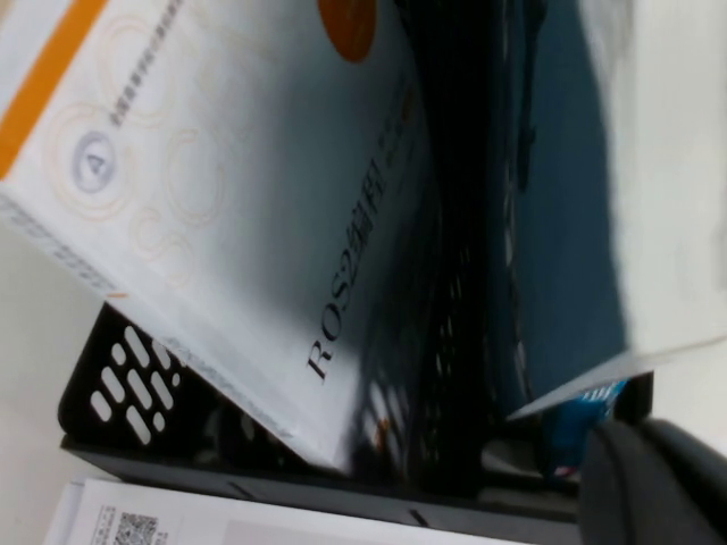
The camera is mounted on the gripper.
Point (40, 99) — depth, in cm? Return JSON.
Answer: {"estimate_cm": 13.9}
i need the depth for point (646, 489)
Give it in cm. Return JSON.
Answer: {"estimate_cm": 9.1}
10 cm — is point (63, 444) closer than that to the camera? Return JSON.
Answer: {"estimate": false}
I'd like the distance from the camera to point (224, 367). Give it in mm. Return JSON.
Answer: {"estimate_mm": 206}
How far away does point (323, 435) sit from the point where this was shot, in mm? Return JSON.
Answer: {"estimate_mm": 263}
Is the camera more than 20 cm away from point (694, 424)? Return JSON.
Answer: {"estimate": true}
